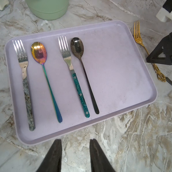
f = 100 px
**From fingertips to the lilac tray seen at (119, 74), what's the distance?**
0.245 m

